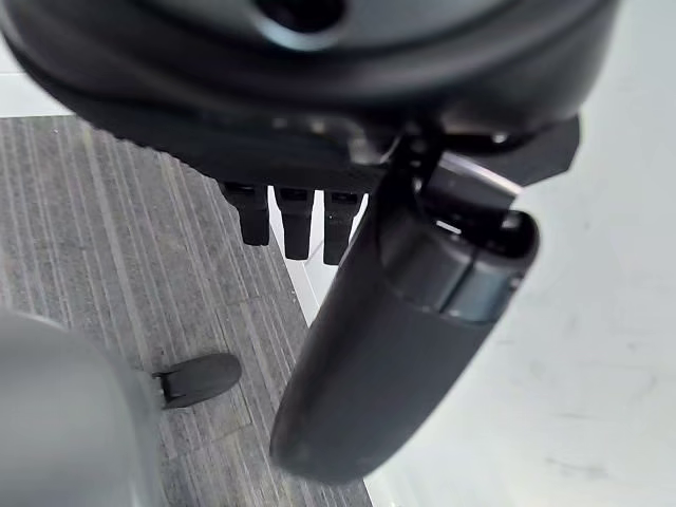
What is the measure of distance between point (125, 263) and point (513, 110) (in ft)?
2.21

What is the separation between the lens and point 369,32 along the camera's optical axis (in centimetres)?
3.9

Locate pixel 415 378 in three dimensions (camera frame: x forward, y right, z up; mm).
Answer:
(65, 13, -23)

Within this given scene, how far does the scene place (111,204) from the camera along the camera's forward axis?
0.59 metres

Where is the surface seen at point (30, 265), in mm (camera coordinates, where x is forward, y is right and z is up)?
(516, -525, -1)

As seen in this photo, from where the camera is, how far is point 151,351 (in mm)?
536

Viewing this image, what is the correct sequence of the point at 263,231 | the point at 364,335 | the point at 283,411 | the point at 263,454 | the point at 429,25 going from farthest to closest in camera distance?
the point at 263,454 → the point at 263,231 → the point at 283,411 → the point at 364,335 → the point at 429,25

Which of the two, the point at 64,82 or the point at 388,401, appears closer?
the point at 64,82

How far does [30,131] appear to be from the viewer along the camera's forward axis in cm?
57.8

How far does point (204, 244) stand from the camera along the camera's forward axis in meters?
0.63

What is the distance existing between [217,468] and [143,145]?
60.2cm

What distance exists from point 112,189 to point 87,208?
5.5 cm

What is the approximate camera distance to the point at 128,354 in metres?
0.52

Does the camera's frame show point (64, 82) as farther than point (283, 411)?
No

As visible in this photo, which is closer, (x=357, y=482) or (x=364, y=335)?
(x=364, y=335)

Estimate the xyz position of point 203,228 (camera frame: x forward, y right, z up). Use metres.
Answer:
(0.642, -0.299, 0.073)

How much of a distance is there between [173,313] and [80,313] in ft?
0.44

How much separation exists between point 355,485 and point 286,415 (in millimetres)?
633

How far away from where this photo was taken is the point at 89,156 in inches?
23.78

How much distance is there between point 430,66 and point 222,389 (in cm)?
61.4

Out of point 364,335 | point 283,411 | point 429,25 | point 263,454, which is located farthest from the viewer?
point 263,454

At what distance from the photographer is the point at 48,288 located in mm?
515

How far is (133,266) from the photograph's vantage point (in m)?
0.57
